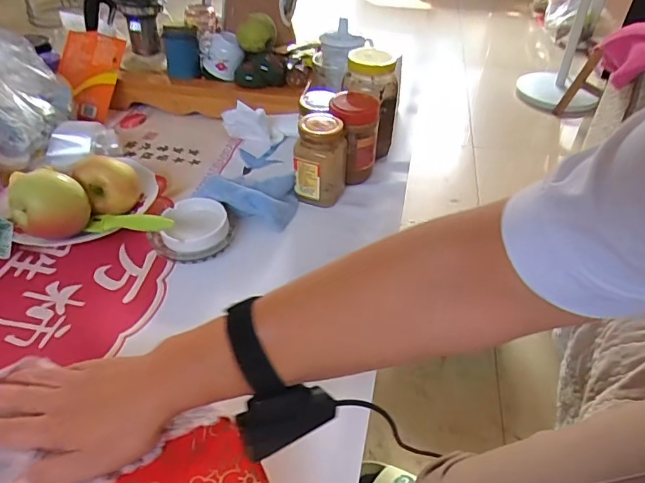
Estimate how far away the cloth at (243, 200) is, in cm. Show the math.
Opposite edges: (205, 178), (295, 214)
Real size: about 13.4 cm
Size in the image = sqrt((295 - 205)^2 + (214 - 178)^2) = 97 px
Focal length: about 480 px
Depth = focal length * real size / size in the image = 480 * 13.4 / 97 = 66.3 cm
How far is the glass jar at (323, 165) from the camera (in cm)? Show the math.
Opposite edges: (321, 112), (317, 206)
Real size: about 13.0 cm
Size in the image = sqrt((321 - 317)^2 + (206 - 112)^2) = 94 px
Depth = focal length * real size / size in the image = 480 * 13.0 / 94 = 66.4 cm
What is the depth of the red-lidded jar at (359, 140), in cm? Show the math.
Opposite edges: (344, 91), (364, 182)
Real size: about 13.7 cm
Size in the image = sqrt((364 - 344)^2 + (182 - 91)^2) = 93 px
Depth = focal length * real size / size in the image = 480 * 13.7 / 93 = 70.7 cm
